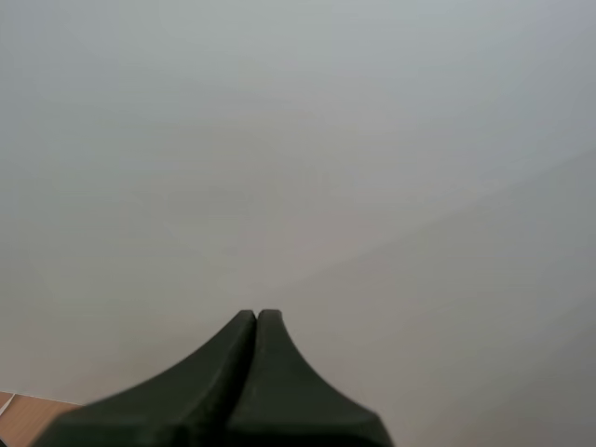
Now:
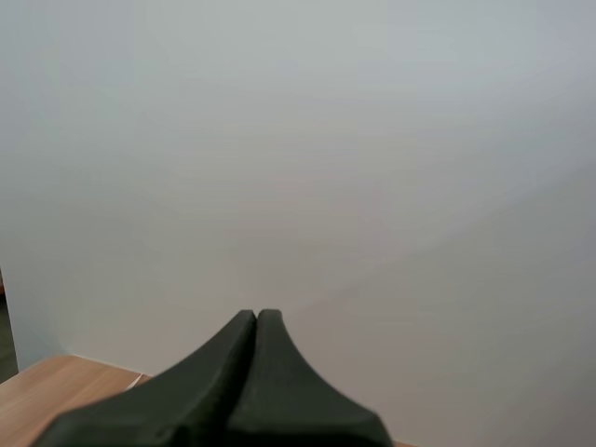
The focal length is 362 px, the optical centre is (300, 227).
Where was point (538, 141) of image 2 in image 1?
[510, 125]
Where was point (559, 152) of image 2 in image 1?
[535, 142]
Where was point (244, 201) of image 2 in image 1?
[94, 200]
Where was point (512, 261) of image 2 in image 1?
[457, 278]
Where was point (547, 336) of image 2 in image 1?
[486, 355]
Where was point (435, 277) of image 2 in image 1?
[361, 295]
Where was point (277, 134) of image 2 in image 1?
[122, 103]
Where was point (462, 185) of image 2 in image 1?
[399, 185]
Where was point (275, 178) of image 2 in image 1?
[132, 169]
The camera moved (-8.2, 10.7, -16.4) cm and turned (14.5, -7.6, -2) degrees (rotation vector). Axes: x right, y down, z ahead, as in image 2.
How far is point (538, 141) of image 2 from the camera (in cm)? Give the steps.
In image 1: (510, 125)
Lens distortion: small
Corrected for the turn = (510, 125) rotated by (-14.5, 7.6, 2) degrees = (572, 223)
Disparity in y = 223 − 141 = 82 px
Pixels from centre = 223 − 227 = -4 px
Depth = (focal length × move down − pixels from centre × move ahead) / disparity = (362 × 10.7 − (-4) × (-16.4)) / 82 = (3873.4 − 65.6) / 82 = 3807.8 / 82 = 46.4 cm
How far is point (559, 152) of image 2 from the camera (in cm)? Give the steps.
In image 1: (535, 142)
Lens distortion: small
Corrected for the turn = (535, 142) rotated by (-14.5, 7.6, 2) degrees = (604, 241)
Disparity in y = 241 − 152 = 89 px
Pixels from centre = 241 − 227 = 14 px
Depth = (focal length × move down − pixels from centre × move ahead) / disparity = (362 × 10.7 − 14 × (-16.4)) / 89 = (3873.4 − (-229.6)) / 89 = 4103 / 89 = 46.1 cm
